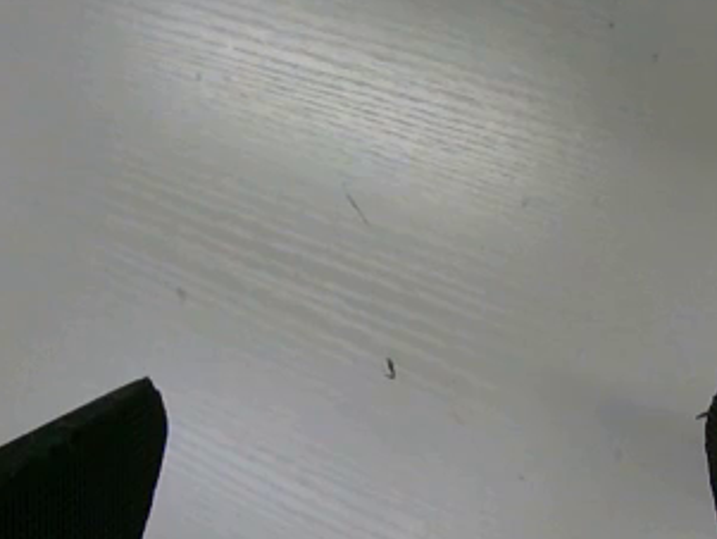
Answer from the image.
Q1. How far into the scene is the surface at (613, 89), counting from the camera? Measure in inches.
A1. The surface at (613, 89) sits about 11 in away.

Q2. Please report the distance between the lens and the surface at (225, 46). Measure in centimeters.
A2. Estimated at 33 cm.

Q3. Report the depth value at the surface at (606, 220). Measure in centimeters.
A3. 28 cm from the camera.

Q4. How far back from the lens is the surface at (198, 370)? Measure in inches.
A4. Around 13 in.

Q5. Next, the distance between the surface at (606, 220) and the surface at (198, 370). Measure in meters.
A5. It comes to 0.15 m.

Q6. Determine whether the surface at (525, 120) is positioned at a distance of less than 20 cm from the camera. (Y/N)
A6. N

